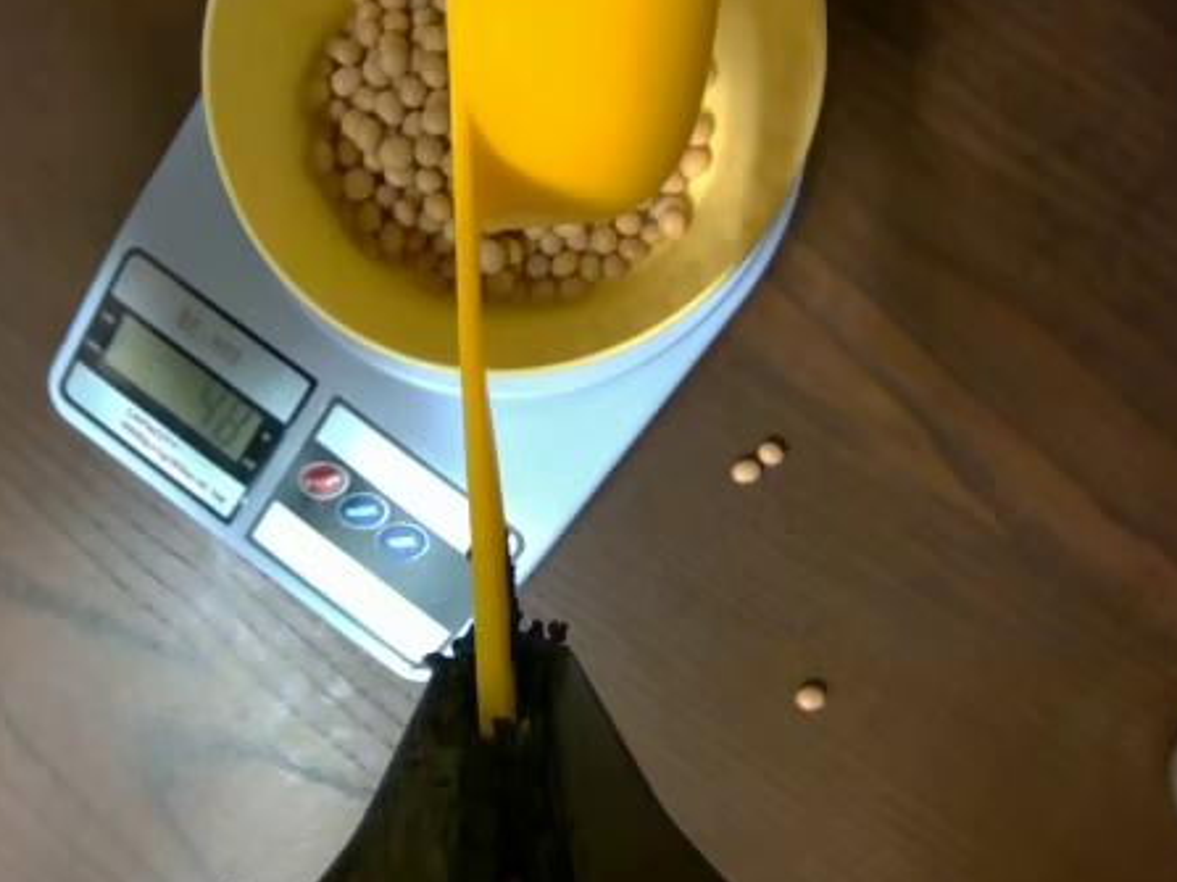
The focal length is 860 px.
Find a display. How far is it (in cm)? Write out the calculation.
Position in the image: (140, 356)
Opposite edges: (113, 335), (250, 438)
Size in the image = √((250 − 113)² + (438 − 335)²) = 171 px
Actual size ≈ 5.1 cm
Depth = focal length × actual size ÷ size in the image = 860 × 5.1 ÷ 171 = 25.6 cm
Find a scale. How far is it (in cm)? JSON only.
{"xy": [288, 430], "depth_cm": 24.6}
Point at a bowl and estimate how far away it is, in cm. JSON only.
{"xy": [283, 206], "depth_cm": 18.3}
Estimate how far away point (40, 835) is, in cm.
30.1
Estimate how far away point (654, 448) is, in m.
0.250
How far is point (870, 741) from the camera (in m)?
0.252
